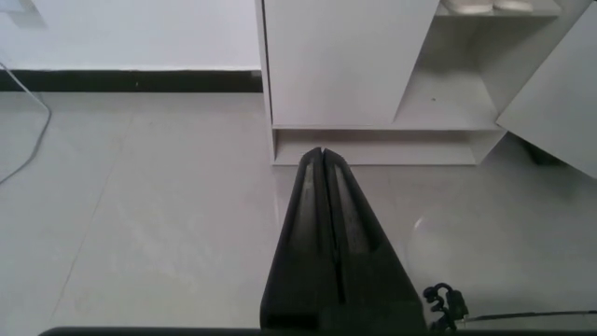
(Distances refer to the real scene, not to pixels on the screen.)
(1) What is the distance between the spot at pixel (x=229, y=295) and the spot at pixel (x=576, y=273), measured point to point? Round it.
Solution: 0.74m
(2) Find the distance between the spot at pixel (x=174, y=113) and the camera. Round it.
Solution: 0.86m
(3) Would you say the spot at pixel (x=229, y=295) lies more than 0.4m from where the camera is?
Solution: yes
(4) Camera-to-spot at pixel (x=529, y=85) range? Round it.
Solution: 0.57m
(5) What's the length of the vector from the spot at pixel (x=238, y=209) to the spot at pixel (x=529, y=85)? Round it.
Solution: 0.65m
